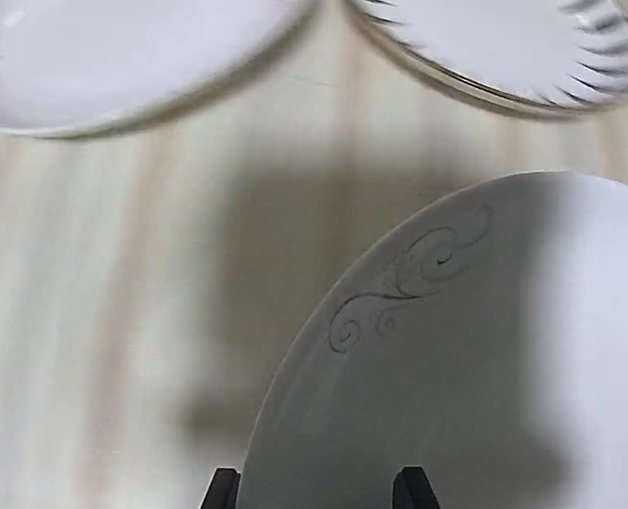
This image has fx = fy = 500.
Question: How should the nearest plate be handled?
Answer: Gently, gripping it by the rim.

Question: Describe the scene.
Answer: Three pale dishes, all cut off by the edges of the photo, are on or above a cream surface with soft, blurry stripes. The nearest has a dark swirl design near its rim, and another has dark streaks around its edge. Two black gripper tips show at the bottom, and a shadow falls across the middle.

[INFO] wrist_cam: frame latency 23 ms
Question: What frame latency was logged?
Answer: 23 ms

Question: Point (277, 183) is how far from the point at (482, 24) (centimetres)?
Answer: 20.3 cm

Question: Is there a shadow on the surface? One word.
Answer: Yes

